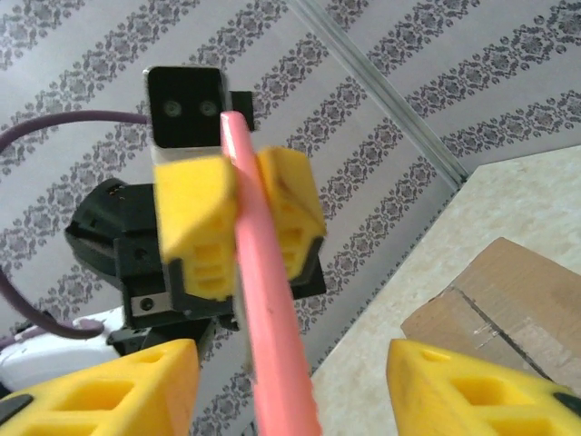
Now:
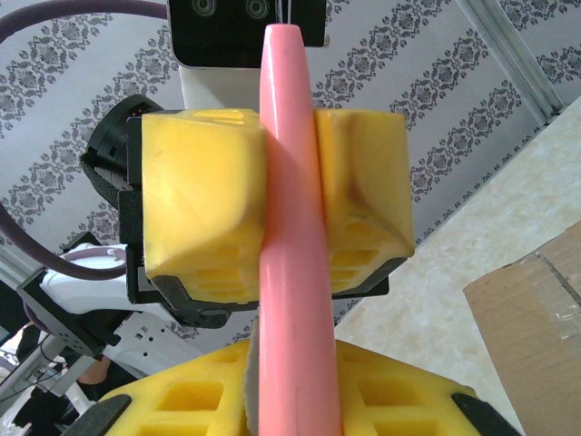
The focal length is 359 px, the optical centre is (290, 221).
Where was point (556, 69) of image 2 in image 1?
[456, 146]
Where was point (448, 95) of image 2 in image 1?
[375, 170]
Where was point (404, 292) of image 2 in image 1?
[360, 350]
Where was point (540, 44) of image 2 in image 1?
[440, 127]
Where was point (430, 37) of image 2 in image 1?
[355, 125]
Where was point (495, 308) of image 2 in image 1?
[426, 336]
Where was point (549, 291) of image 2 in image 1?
[463, 313]
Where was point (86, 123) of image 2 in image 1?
[40, 210]
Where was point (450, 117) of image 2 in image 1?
[380, 188]
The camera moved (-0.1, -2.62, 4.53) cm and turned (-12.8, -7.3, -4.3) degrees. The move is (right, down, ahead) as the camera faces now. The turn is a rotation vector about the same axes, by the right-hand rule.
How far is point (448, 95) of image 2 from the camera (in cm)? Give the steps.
In image 1: (375, 170)
Lens distortion: small
Without the rotation = (375, 170) rotated by (12.8, 7.3, 4.3) degrees = (439, 89)
Disparity in x = 439 − 448 = -9 px, too small to triangulate
Depth ≈ 74.7 cm
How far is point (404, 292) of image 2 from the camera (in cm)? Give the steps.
In image 1: (360, 350)
Lens distortion: small
Without the rotation = (360, 350) rotated by (12.8, 7.3, 4.3) degrees = (397, 274)
Disparity in y = 274 − 292 = -18 px
Pixels from centre = 274 − 221 = 53 px
Depth = (focal length × move down − pixels from centre × move ahead) / disparity = (359 × (-2.62) − 53 × 4.53) / (-18) = (-940.58 − 240.09) / (-18) = -1180.67 / (-18) = 65.6 cm
